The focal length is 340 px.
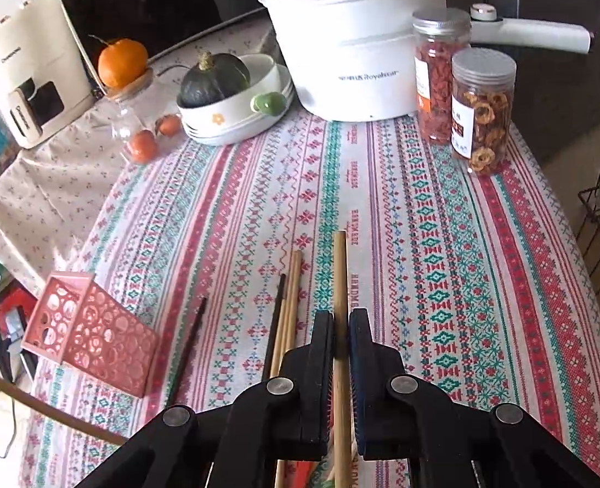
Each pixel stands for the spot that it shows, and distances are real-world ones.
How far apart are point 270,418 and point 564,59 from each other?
0.739 meters

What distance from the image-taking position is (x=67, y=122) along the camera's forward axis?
0.539 metres

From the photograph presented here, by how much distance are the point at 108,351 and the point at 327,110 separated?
34.7cm

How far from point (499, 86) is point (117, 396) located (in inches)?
17.00

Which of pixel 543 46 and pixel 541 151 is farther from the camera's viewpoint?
pixel 541 151

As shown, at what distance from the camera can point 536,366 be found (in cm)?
17.9

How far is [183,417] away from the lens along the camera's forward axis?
0.219 ft

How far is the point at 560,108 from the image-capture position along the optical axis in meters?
0.527

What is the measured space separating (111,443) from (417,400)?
0.984 ft

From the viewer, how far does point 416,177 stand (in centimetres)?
31.9

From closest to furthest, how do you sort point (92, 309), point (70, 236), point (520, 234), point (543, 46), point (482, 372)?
point (482, 372), point (92, 309), point (520, 234), point (543, 46), point (70, 236)

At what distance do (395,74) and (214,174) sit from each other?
0.247 meters

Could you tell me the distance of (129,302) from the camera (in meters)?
0.332

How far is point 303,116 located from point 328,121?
42 mm

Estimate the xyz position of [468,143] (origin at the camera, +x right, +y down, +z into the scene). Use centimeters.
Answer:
(15.2, -9.3, 27.3)

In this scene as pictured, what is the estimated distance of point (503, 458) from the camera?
0.049 meters

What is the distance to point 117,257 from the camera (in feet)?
1.224

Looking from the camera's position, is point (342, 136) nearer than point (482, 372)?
No

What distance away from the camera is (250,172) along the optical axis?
0.395m

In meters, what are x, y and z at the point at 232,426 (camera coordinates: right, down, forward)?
(-0.016, 0.040, 0.066)

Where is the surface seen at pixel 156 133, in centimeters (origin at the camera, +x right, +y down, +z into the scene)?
(-24.5, -18.0, 51.0)

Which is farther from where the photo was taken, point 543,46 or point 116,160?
point 116,160

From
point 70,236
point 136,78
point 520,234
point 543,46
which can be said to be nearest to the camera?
point 520,234
